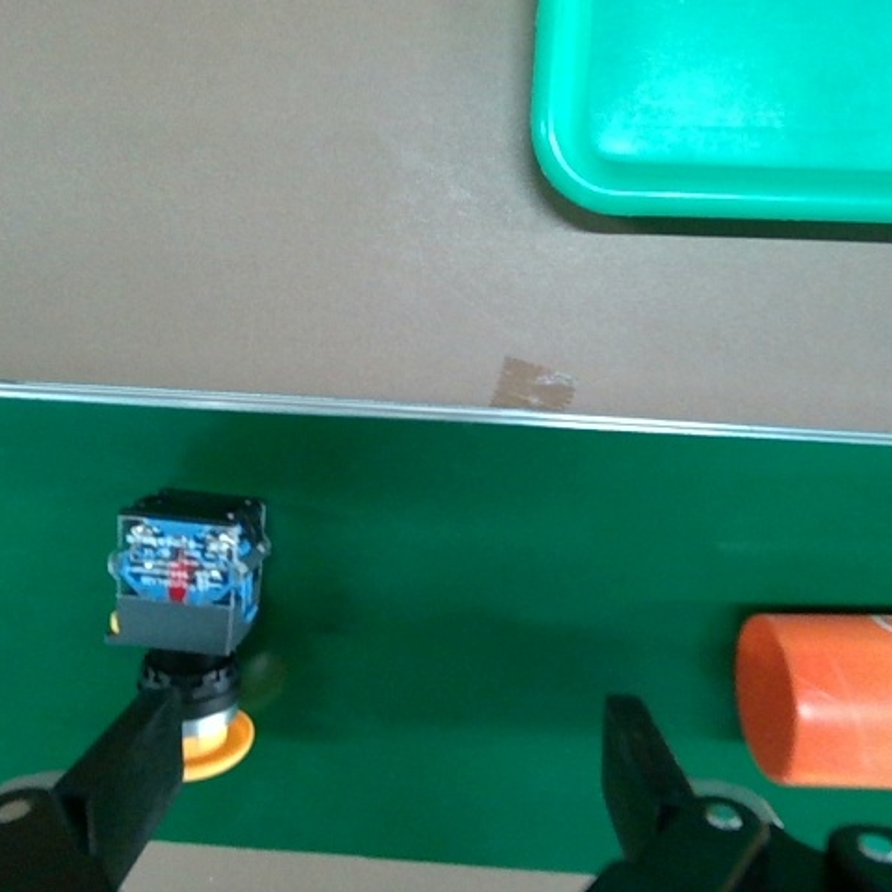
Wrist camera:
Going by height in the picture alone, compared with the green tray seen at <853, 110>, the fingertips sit lower.
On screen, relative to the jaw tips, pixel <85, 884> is lower.
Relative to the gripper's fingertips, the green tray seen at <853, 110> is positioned 6.2 inches to the right, 6.7 inches up and 4.3 inches forward.
